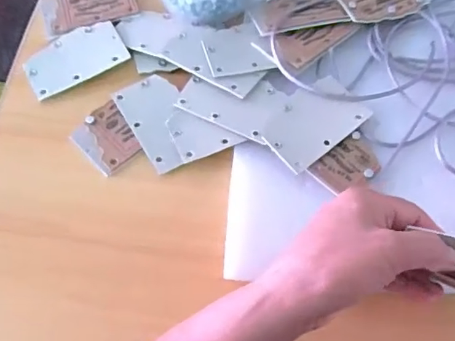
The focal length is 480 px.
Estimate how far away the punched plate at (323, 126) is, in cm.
38.2
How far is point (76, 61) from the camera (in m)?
0.413
